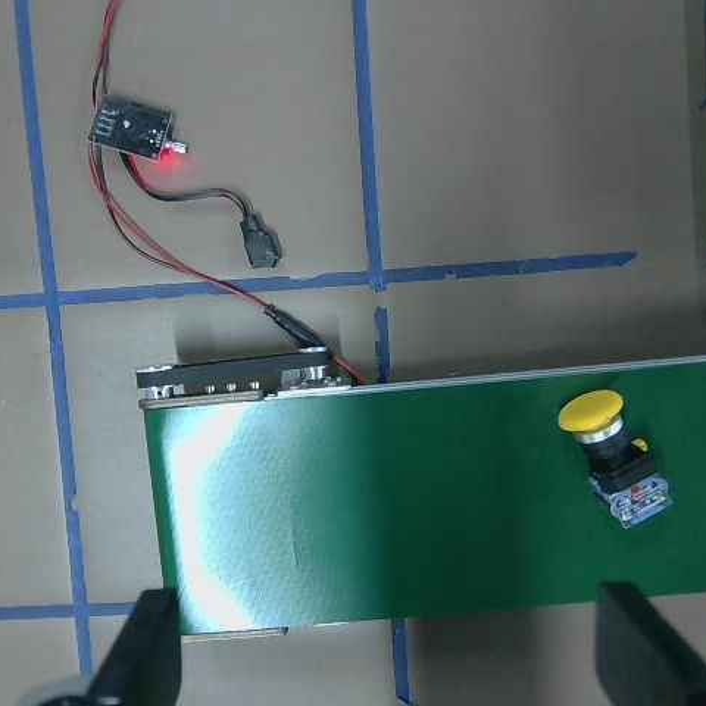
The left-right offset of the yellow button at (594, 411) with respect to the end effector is 0.147 metres right.
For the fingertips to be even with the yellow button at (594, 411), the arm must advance 0.258 metres.
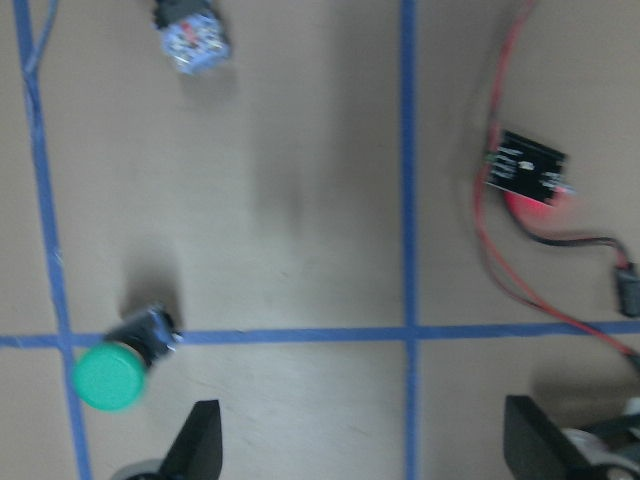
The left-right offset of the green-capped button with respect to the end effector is 0.125 metres left.
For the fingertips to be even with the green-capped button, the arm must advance 0.082 metres.
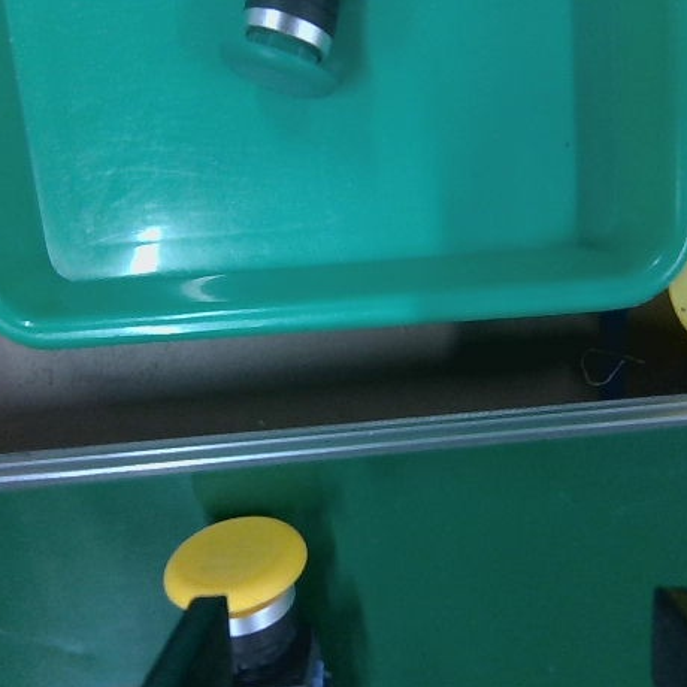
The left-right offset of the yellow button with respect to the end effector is 0.051 metres left.
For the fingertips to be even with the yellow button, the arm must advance 0.031 metres.
